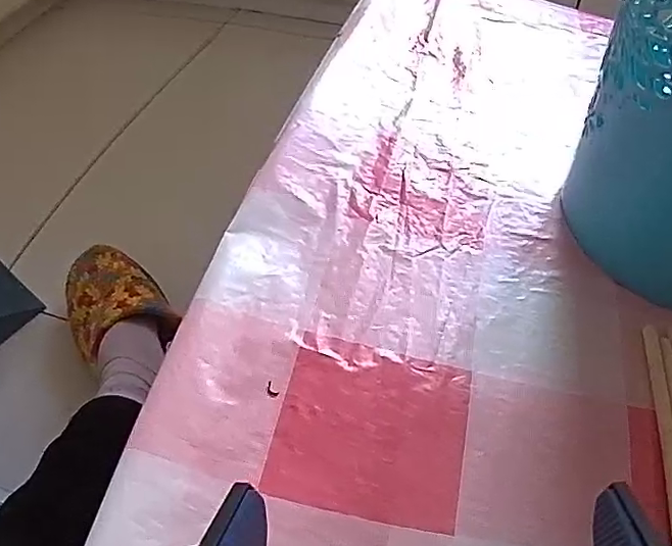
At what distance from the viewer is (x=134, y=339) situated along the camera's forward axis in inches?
23.24

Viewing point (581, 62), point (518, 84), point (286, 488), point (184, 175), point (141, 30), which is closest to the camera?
point (286, 488)

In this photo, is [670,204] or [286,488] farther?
[670,204]

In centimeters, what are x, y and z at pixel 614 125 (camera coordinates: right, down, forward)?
(9.7, -5.5, 20.5)

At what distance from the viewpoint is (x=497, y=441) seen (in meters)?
0.180

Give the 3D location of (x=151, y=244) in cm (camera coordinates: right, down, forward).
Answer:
(-25.0, -4.2, 82.9)

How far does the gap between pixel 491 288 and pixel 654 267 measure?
0.212ft

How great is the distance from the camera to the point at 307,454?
17.1 cm

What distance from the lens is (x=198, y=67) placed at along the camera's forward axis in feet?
3.721

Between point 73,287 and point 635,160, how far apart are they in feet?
2.066

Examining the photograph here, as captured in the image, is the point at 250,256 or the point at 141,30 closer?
the point at 250,256

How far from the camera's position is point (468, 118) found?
29.4 centimetres

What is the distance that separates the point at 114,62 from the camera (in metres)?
1.139

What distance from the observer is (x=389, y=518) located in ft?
0.526

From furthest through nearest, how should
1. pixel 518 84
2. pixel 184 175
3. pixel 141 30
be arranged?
pixel 141 30 → pixel 184 175 → pixel 518 84

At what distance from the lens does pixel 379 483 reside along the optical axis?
0.551 feet

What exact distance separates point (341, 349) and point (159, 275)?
0.643 m

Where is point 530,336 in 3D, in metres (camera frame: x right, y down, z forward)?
(0.067, 0.021, 0.210)

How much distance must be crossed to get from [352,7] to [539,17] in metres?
0.907

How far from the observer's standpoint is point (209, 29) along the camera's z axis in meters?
1.236

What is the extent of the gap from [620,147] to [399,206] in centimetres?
8.8

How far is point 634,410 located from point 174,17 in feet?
4.339

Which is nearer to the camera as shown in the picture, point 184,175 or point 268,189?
point 268,189
